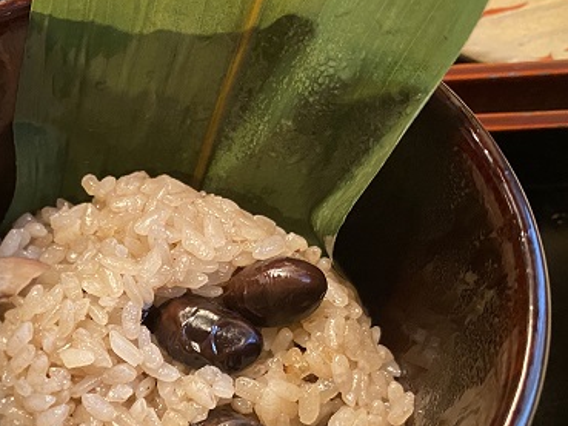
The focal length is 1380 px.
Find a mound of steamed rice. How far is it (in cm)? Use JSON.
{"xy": [148, 399], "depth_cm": 22.4}
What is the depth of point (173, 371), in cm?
22.2
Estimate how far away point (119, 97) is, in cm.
23.9
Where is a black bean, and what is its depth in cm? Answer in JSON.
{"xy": [205, 334], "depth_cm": 22.0}
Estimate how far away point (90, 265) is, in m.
0.231
